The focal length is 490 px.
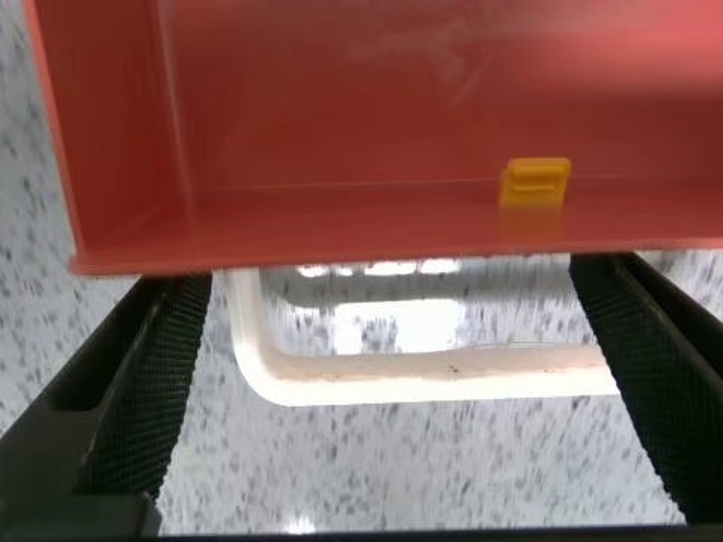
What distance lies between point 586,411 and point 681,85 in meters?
0.120

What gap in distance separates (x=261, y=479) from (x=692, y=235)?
17.1 centimetres

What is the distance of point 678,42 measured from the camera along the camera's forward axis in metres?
0.148

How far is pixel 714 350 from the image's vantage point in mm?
88

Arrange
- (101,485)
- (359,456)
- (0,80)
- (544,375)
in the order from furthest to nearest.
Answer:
(359,456), (544,375), (0,80), (101,485)

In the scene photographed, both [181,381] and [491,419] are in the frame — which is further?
[491,419]

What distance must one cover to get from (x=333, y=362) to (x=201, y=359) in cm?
4.8

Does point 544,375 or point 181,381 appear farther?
point 544,375

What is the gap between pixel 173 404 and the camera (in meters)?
0.098

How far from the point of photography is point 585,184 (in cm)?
15.6

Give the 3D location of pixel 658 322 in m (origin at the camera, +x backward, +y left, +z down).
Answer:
(-0.093, -0.057, 0.010)

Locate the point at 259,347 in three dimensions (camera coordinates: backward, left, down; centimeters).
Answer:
(-17.0, 3.6, 2.7)

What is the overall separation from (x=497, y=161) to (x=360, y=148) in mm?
44

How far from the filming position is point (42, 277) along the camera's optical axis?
163 millimetres

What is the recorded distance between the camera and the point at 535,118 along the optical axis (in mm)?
155

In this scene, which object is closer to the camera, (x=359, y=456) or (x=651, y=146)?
(x=651, y=146)

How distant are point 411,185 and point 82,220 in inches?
3.79

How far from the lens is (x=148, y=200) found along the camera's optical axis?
132 mm

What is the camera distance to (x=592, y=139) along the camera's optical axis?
0.157 metres

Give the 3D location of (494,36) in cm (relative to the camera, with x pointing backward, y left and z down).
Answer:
(-14.8, -4.0, -7.1)

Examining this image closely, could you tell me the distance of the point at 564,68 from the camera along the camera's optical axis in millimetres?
151

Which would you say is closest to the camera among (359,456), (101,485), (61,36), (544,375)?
(101,485)
